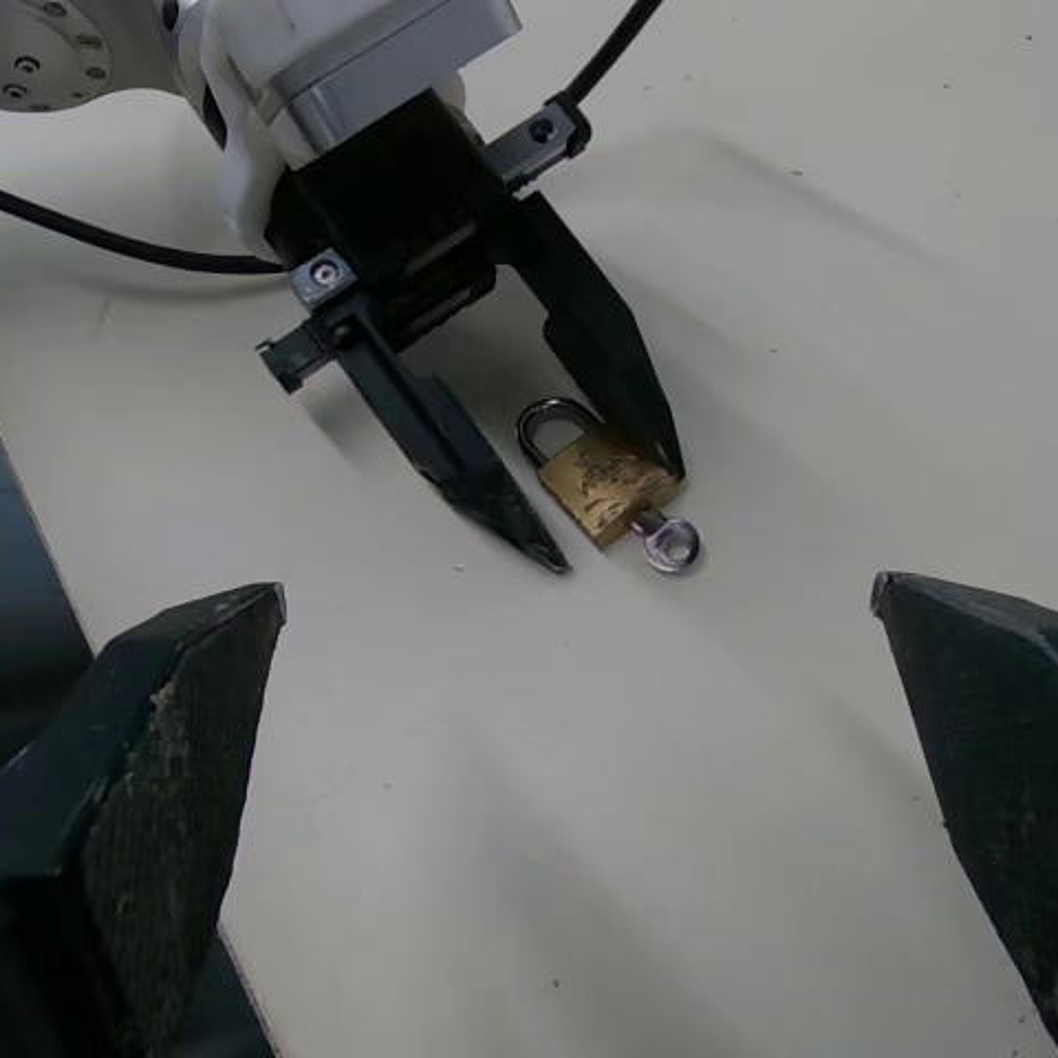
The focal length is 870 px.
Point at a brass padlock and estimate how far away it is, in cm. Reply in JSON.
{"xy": [602, 483], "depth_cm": 20.1}
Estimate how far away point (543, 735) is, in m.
0.181
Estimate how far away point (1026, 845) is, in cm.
7.4
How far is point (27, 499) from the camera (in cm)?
23.0
